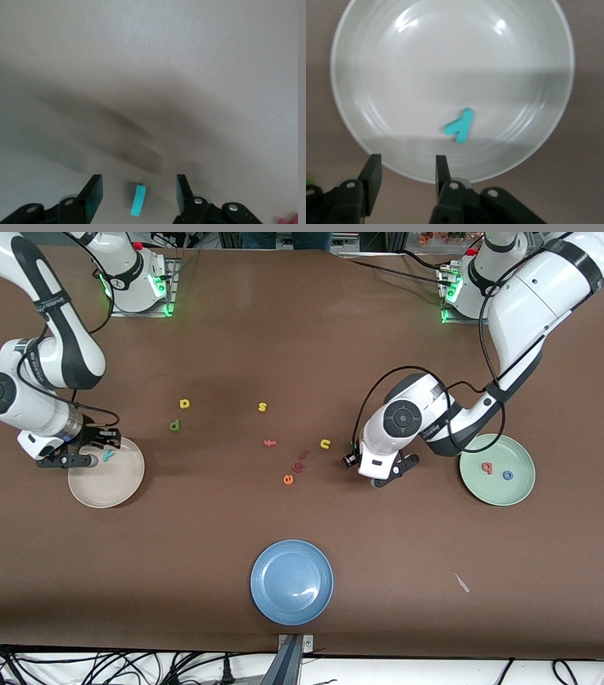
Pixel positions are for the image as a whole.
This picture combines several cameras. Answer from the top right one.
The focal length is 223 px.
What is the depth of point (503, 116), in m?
0.208
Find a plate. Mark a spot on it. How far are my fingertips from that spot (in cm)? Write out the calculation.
Where the fingertips would meet: at (409, 168), depth ≈ 16.4 cm
Plate: at (383, 34), depth ≈ 19.6 cm
Ahead = object depth - fingertip depth = 19.6 - 16.4 = 3.2 cm
Right of the fingertips ≈ -2.5 cm
Down from the fingertips ≈ -10.6 cm
Total distance = √(ahead² + right² + down²) = √(3.2² + (-2.5)² + (-10.6)²) = 11.4 cm
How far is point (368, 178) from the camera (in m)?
0.128
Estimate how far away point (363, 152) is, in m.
0.233
